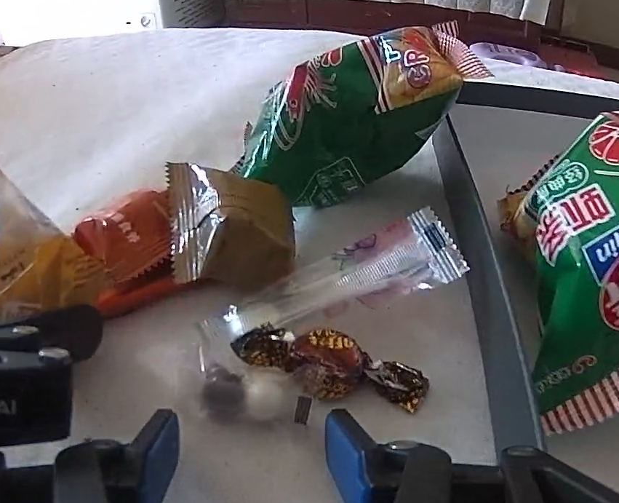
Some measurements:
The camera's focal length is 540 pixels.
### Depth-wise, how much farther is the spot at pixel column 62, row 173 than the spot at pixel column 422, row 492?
Something like 9.3 inches.

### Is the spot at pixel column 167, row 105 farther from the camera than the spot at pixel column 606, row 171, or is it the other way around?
Farther: the spot at pixel column 167, row 105

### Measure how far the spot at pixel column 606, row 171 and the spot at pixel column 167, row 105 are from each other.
Close to 12.2 inches.

